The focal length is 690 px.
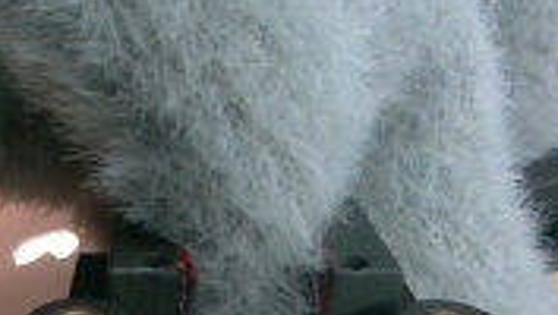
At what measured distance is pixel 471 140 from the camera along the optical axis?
96 mm

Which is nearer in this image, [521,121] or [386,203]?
[386,203]

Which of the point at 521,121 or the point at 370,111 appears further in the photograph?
the point at 521,121

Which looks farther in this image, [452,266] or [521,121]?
[521,121]

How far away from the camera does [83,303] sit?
7.2 centimetres

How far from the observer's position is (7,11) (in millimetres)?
72

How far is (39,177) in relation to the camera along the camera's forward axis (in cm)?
9.0

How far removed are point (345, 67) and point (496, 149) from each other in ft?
0.088

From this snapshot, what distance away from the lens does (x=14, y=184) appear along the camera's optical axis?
0.090 m

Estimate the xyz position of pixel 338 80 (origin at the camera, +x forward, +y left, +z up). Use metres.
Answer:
(0.084, -0.007, 0.009)

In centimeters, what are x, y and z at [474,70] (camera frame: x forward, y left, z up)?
(9.6, -2.5, 1.1)

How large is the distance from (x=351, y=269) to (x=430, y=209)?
0.019 m

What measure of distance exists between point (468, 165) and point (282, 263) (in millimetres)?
30

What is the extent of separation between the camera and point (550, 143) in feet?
0.430

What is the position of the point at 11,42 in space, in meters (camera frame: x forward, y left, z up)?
(0.074, 0.030, 0.013)

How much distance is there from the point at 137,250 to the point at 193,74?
0.072ft

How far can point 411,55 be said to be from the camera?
0.306ft

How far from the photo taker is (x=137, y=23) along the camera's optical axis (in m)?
0.074

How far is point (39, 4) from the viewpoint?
0.071 meters
